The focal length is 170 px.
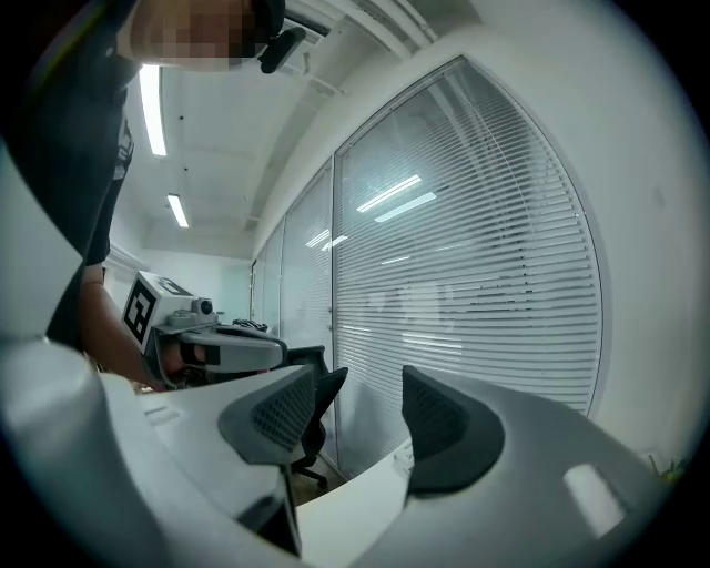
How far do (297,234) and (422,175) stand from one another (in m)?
1.334

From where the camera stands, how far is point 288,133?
1.922 metres

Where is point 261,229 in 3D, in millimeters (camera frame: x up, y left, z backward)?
(1316, 2315, -3696)

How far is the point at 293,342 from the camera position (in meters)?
1.521

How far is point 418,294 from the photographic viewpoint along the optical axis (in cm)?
61.0

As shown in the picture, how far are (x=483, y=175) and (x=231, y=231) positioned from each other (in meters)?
5.993

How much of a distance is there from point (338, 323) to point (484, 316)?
74.8 centimetres

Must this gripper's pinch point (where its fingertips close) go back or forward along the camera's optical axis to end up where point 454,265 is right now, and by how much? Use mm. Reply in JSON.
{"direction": "forward", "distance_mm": 411}

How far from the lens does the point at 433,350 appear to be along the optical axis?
1.788ft

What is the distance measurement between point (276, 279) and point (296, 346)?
107.4 centimetres

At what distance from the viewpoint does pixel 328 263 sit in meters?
1.086

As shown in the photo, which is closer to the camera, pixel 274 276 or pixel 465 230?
pixel 465 230

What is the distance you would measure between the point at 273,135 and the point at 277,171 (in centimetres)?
76.5

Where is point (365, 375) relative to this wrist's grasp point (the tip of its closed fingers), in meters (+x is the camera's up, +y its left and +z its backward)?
(-0.418, -0.055, -0.682)

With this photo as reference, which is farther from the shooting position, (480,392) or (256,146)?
(256,146)

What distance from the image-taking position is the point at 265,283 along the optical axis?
9.103ft

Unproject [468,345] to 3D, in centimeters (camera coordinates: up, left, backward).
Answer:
(-19.9, -35.7, -45.7)

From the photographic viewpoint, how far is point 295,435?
0.079 m

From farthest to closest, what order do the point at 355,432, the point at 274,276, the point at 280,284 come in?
1. the point at 274,276
2. the point at 280,284
3. the point at 355,432

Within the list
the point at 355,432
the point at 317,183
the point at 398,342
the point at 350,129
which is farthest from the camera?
the point at 317,183

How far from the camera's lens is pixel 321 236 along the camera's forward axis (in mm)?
1210

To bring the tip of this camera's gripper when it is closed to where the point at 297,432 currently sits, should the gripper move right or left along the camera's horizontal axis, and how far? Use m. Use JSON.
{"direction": "left", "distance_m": 0.029}

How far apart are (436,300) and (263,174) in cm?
362.3

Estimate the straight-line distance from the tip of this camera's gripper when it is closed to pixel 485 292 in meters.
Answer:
0.520

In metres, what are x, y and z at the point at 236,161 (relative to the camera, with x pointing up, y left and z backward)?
(2.162, 2.118, -2.229)

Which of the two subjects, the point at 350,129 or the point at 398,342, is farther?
the point at 350,129

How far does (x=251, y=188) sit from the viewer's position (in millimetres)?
2955
